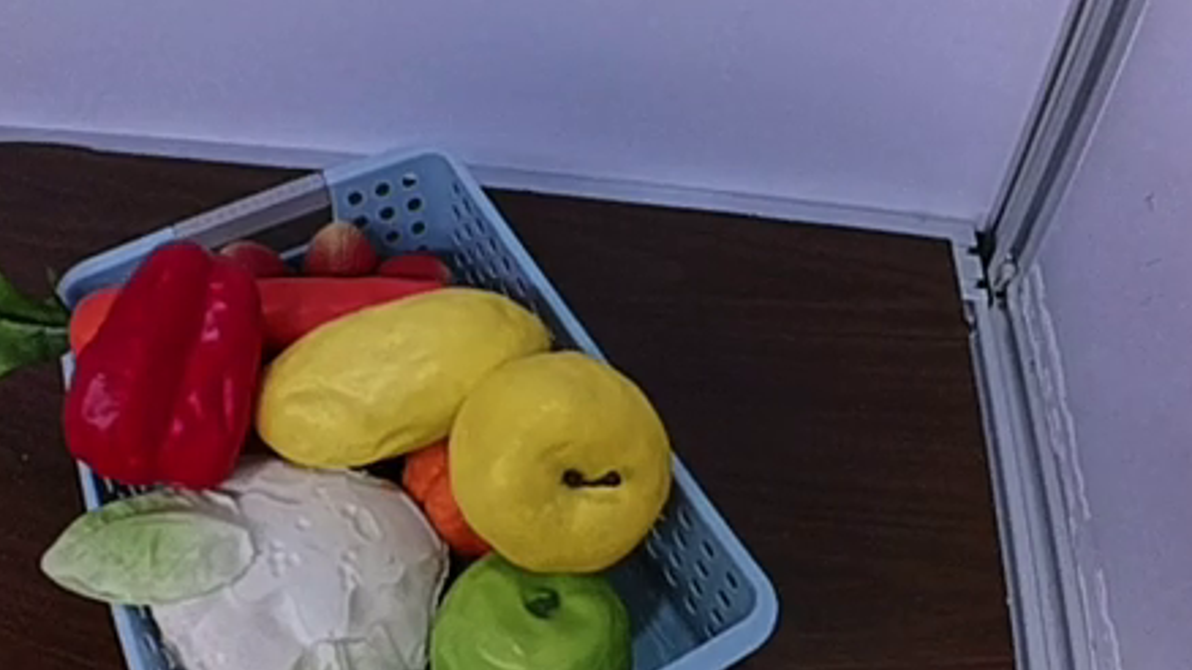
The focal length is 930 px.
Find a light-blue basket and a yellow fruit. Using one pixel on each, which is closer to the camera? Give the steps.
Light-blue basket: pixel (698, 597), depth ≈ 34.7 cm
Yellow fruit: pixel (371, 388), depth ≈ 31.3 cm
Compare the depths: 31.3 < 34.7
Answer: yellow fruit
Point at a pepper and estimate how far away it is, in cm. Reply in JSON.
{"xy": [159, 401], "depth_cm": 27.5}
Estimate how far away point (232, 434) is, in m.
0.294
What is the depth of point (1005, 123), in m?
0.545
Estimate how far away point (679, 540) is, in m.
0.346
